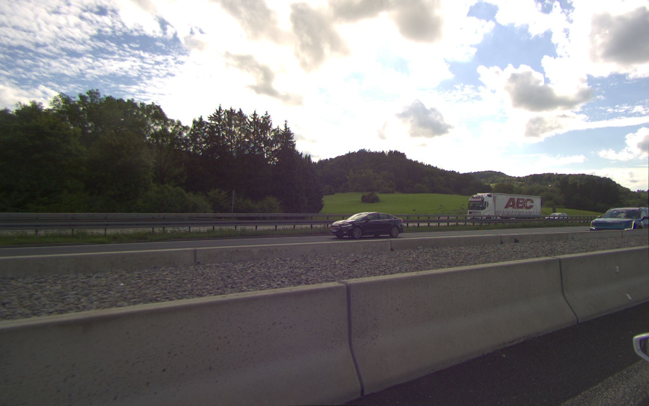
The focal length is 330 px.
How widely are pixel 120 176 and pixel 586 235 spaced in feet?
116

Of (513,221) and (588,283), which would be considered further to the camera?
(513,221)

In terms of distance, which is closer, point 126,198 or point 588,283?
point 588,283

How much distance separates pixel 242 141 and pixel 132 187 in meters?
29.8

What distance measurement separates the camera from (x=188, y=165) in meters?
59.8

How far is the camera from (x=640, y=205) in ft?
63.3

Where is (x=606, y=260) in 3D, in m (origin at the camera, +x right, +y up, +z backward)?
(4.48, -0.85, -5.32)

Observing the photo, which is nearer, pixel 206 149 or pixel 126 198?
pixel 126 198

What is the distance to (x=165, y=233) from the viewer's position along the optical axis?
17.4 meters

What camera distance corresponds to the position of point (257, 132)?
61044 mm

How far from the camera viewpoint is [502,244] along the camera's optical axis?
23.1ft

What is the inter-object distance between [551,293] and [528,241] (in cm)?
372

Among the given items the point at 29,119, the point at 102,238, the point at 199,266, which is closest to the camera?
the point at 199,266

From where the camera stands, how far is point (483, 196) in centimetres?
4604

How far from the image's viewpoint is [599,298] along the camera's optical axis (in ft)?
16.0

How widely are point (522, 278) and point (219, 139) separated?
6172cm

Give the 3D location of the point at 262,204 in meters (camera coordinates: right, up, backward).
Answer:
(-9.81, 0.13, -50.81)

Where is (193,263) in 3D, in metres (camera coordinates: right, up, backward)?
(-1.78, -0.74, -4.43)

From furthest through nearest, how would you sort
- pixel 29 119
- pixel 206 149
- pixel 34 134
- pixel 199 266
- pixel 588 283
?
pixel 206 149 → pixel 29 119 → pixel 34 134 → pixel 588 283 → pixel 199 266

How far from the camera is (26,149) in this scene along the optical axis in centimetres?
2728

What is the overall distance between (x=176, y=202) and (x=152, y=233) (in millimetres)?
17773

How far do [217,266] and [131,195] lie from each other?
107ft

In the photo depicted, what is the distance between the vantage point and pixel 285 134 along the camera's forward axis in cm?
6491
